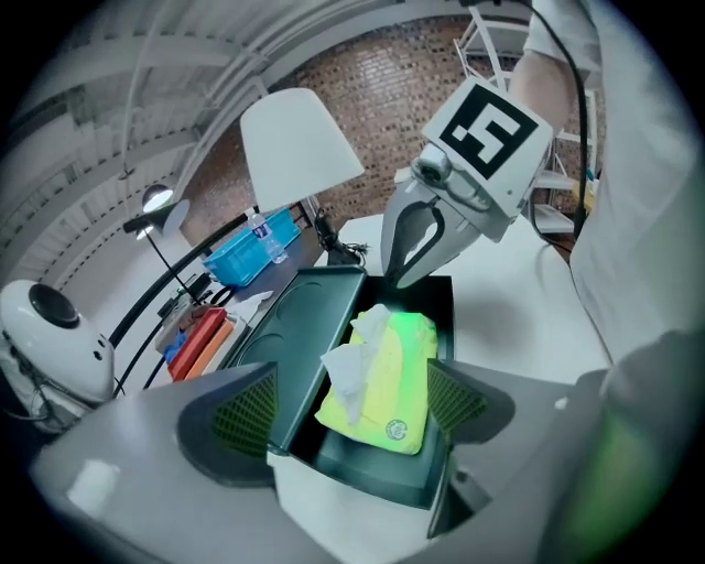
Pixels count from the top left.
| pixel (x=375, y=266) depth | 0.381 m. |
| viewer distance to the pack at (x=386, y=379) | 0.126 m. |
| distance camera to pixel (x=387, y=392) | 0.119 m. |
